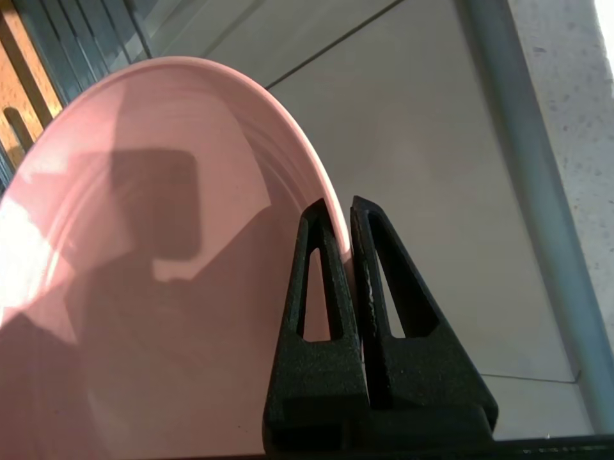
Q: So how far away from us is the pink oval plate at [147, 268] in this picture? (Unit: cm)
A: From the viewpoint of this photo, the pink oval plate at [147, 268] is 19.9 cm away.
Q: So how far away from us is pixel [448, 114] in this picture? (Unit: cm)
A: From the viewpoint of this photo, pixel [448, 114] is 31.6 cm away.
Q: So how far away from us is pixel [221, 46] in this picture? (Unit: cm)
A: From the viewpoint of this photo, pixel [221, 46] is 45.4 cm away.
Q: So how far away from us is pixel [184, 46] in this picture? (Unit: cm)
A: From the viewpoint of this photo, pixel [184, 46] is 46.8 cm away.
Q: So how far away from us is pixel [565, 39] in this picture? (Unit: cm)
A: From the viewpoint of this photo, pixel [565, 39] is 23.4 cm away.
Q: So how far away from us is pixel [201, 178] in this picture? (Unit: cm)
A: From the viewpoint of this photo, pixel [201, 178] is 18.0 cm away.
